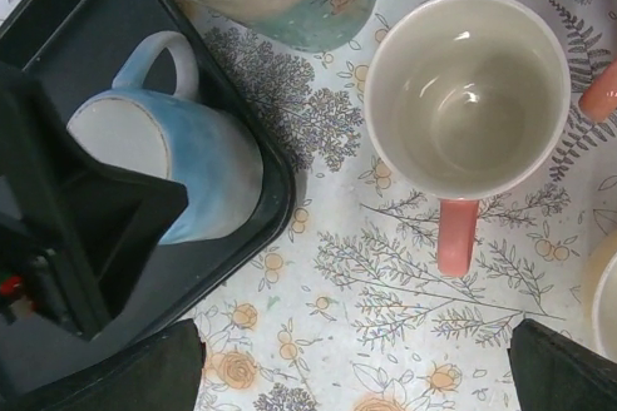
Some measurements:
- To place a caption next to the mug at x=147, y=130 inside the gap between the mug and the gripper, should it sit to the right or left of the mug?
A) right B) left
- A) right
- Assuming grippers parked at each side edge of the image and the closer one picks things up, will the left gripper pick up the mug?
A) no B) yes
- B) yes
